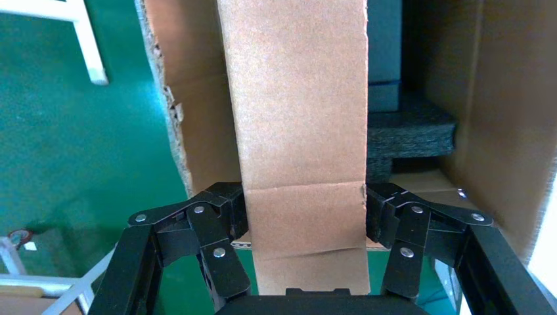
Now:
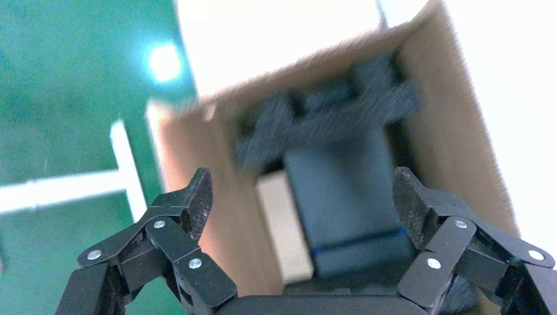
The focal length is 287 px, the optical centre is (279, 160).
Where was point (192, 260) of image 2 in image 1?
on the gripper
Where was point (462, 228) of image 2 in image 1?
on the gripper
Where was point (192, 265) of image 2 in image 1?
on the gripper
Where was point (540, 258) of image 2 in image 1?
on the gripper
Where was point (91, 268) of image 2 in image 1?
on the gripper
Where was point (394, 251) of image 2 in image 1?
[384, 104]
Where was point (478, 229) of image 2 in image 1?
on the gripper
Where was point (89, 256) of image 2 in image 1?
on the gripper
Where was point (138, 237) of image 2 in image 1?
on the gripper
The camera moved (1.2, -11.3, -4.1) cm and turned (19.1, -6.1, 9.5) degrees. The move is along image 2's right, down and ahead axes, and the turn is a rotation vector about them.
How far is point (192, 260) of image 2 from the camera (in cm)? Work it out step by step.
In image 1: it moves with the camera, so can't triangulate
Estimated depth ≈ 9.0 cm
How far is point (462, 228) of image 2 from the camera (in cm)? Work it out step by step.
In image 1: it moves with the camera, so can't triangulate
Estimated depth ≈ 10.2 cm
